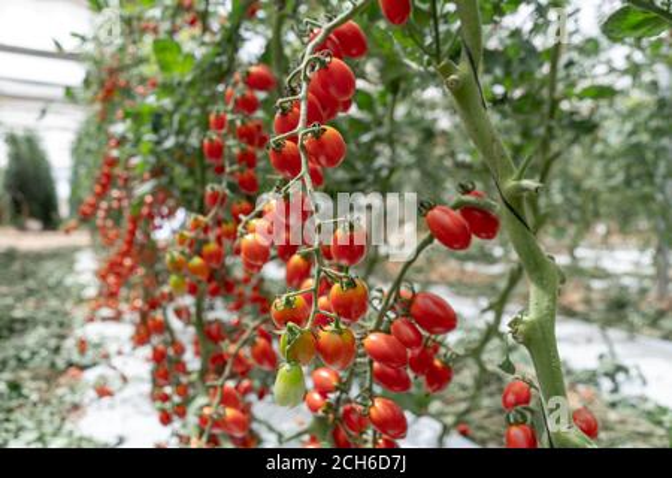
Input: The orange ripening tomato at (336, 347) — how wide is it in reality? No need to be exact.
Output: 3 cm
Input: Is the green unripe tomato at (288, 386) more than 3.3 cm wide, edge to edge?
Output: nope
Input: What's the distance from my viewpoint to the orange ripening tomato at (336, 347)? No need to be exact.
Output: 56 cm
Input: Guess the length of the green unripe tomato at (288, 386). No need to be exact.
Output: 3 cm
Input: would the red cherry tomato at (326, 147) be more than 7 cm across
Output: nope
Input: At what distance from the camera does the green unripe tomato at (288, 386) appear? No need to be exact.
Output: 54 cm
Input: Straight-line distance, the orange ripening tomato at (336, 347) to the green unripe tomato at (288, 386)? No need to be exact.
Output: 5 cm
